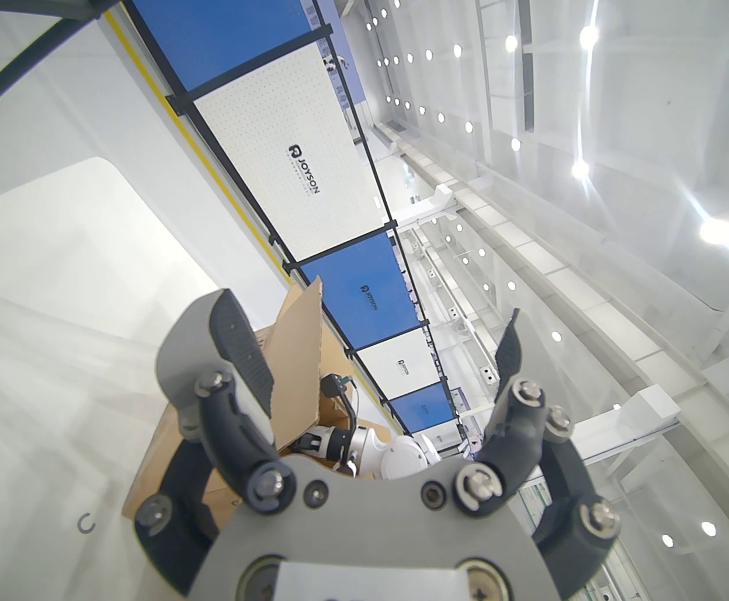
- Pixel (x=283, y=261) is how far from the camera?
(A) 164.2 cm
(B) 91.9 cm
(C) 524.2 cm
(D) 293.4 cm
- D
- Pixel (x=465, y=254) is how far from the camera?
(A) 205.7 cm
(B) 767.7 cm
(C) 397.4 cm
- B
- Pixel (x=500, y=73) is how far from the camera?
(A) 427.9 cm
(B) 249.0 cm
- A
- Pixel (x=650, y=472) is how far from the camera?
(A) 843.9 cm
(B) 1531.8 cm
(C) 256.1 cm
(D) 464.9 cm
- D
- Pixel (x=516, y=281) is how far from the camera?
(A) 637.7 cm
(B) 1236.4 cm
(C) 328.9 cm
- A
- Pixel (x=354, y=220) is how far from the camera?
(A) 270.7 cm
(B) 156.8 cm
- A
